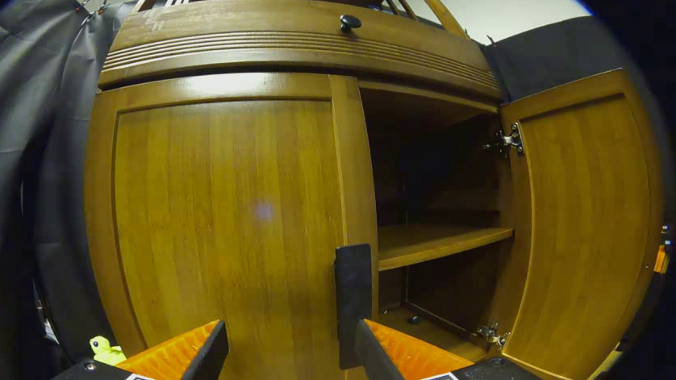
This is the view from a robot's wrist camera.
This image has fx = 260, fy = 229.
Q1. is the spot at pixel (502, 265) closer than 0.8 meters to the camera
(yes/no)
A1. Yes

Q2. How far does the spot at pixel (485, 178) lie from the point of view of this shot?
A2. Roughly 0.419 meters

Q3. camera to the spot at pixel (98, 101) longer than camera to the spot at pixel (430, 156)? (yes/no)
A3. No

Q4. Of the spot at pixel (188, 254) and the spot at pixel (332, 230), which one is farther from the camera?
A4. The spot at pixel (332, 230)

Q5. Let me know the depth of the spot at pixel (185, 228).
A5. Roughly 0.181 meters

